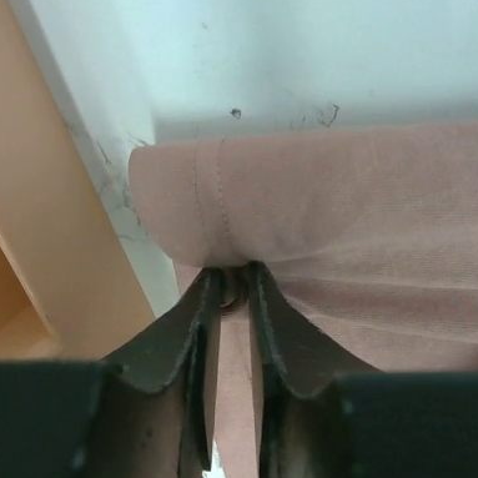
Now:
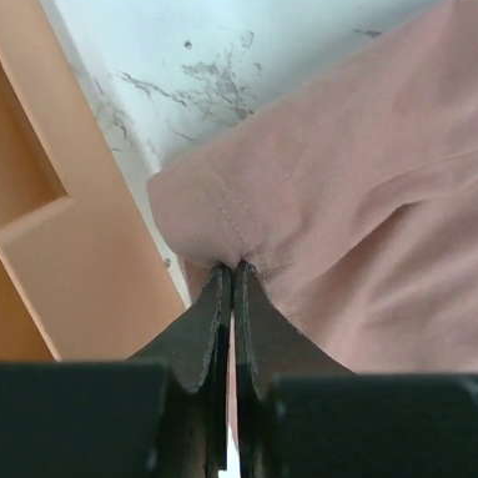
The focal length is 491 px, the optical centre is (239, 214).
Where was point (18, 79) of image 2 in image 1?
out of view
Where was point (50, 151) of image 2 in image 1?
[24, 278]
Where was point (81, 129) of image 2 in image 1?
[76, 219]
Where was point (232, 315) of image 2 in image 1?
on the gripper
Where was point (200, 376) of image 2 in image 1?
on the gripper
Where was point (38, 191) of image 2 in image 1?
[16, 297]
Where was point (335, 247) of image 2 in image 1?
hidden
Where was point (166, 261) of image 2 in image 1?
hidden
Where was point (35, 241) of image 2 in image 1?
out of view
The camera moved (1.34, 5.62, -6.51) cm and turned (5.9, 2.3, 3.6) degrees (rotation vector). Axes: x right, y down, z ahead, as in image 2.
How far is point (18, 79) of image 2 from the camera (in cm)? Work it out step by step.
In image 1: out of view, so can't triangulate
Depth ~ 18.0 cm
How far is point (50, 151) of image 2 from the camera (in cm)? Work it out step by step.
In image 1: (24, 278)
Lens distortion: small
Corrected for the turn = (24, 278) rotated by (-5.9, -2.3, -3.6) degrees = (2, 347)
Parallax in y = 347 - 151 = 196 px
Pixels from centre = 347 - 214 = 133 px
Depth = (focal length * move down - pixels from centre * move ahead) / parallax = (491 * 5.62 - 133 * (-6.51)) / 196 = (2759.42 - (-865.83)) / 196 = 3625.25 / 196 = 18.5 cm
